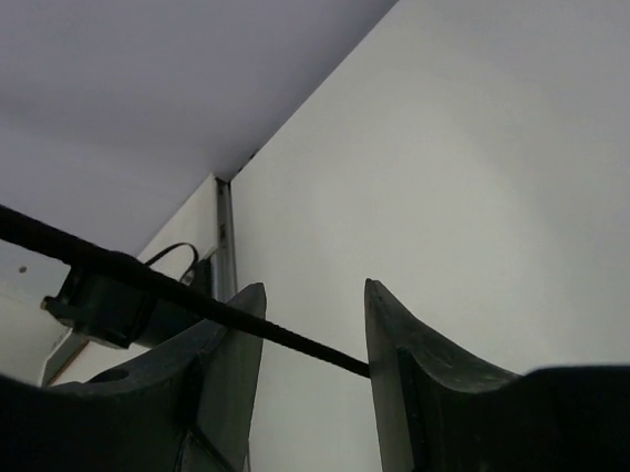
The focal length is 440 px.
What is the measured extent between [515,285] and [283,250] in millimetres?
256

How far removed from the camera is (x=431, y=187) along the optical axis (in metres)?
0.338

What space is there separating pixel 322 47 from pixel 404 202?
0.352 metres

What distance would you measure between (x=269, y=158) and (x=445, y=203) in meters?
0.323

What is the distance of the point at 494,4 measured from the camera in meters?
0.382

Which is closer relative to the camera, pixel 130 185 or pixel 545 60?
pixel 545 60

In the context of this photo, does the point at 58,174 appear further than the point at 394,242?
Yes

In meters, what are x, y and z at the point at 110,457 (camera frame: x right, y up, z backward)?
(-0.024, -0.026, -0.052)

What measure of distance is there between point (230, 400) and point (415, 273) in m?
0.235

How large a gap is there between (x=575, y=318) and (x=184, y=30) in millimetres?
557

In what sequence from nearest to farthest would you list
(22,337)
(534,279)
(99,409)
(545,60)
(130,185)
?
(99,409), (534,279), (545,60), (130,185), (22,337)

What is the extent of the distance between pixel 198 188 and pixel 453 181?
0.496 meters

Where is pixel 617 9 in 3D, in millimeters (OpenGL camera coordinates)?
(202, 152, -282)

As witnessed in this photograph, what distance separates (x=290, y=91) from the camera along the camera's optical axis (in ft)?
2.107

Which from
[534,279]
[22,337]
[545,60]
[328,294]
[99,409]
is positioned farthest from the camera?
[22,337]

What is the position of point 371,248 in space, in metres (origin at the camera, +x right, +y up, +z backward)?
(0.046, -0.010, -0.358)

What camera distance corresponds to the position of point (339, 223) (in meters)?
0.406

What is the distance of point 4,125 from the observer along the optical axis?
0.614 meters

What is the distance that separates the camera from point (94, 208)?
0.726 meters

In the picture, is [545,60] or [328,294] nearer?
[545,60]

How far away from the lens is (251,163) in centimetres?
63.1

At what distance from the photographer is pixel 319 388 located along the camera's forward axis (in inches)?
13.03

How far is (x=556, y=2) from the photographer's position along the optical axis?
326 millimetres
